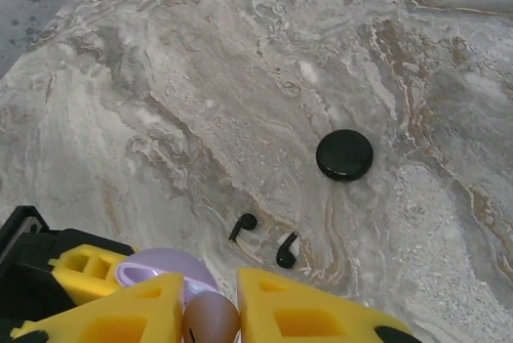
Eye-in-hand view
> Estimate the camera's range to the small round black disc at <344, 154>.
33.7 cm
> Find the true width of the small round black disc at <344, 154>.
4.8 cm
